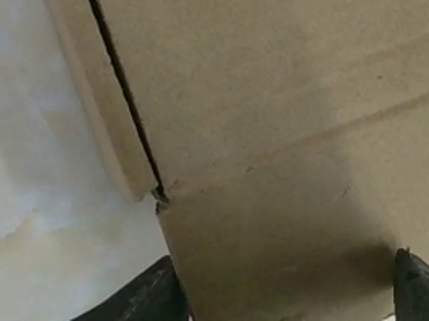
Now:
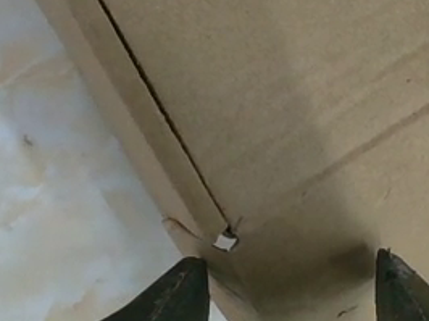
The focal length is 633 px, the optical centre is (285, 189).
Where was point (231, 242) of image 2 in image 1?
moved
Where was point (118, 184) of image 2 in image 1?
[61, 105]
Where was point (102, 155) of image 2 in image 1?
[44, 71]
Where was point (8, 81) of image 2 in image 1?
out of view
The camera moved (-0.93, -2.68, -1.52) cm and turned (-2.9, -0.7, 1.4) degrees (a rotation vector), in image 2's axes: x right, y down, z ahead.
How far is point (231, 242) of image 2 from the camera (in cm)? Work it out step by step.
Match in image 1: it moved, so can't triangulate
Estimated depth ≈ 13.1 cm
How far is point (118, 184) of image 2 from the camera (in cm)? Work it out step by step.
Match in image 1: (61, 105)
Lens distortion: small
Corrected for the turn = (61, 105) rotated by (2.9, 0.7, -1.4) degrees = (66, 78)
Shift in y = 78 - 184 = -106 px
Pixels from centre = 78 - 189 = -111 px
Depth = (focal length * move down - pixels from centre * move ahead) / shift = (633 * (-2.68) - (-111) * (-1.52)) / (-106) = (-1696.44 - 168.72) / (-106) = -1865.16 / (-106) = 17.6 cm
